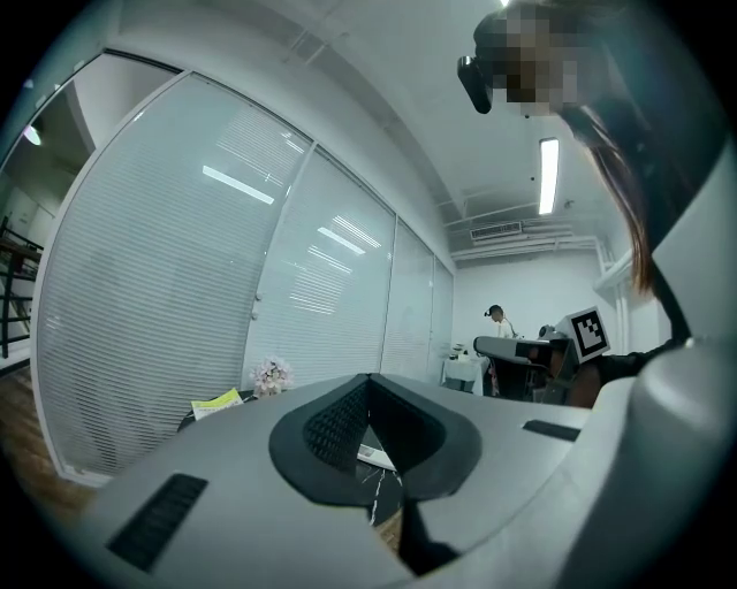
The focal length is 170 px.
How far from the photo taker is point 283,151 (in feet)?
2.835

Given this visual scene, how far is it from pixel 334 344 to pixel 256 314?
1.812 ft

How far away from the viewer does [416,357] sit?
1.968 meters

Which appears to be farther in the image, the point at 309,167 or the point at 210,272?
the point at 309,167

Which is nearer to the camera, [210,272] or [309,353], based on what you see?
[210,272]

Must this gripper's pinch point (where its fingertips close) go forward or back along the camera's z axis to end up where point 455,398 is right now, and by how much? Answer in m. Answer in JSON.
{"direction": "back", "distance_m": 0.039}

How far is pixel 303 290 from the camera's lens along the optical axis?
996 mm

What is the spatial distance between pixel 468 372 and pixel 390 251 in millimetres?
2325

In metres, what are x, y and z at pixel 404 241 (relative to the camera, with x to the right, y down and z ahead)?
(0.424, -0.575, 1.891)

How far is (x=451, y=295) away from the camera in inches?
123.81

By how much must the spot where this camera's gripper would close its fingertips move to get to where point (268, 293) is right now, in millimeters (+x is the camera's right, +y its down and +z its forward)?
(-522, -42, 730)

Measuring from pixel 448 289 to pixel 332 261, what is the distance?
99.81 inches

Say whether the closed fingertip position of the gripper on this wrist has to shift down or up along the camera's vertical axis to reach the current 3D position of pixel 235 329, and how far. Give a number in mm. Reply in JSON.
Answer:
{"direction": "down", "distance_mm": 126}

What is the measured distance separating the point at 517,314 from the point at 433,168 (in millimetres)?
2844

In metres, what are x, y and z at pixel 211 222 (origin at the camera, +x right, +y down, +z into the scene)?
(-0.719, -0.321, 0.611)

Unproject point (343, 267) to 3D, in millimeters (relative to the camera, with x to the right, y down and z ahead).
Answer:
(-168, -176, 1234)

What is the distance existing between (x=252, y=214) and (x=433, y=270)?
2334 millimetres

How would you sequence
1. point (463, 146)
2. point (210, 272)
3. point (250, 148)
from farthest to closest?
point (463, 146), point (250, 148), point (210, 272)

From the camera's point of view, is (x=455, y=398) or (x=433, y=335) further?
(x=433, y=335)

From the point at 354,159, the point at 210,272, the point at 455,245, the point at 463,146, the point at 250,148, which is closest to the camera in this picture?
the point at 210,272

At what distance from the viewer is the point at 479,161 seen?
5.852 ft

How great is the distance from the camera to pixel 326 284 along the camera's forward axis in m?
1.118

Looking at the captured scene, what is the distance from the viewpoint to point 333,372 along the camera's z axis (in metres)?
1.112

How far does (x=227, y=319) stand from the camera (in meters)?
0.675

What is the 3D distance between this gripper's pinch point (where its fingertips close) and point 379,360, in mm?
1479

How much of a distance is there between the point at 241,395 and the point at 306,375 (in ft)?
1.350

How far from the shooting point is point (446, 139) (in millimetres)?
1627
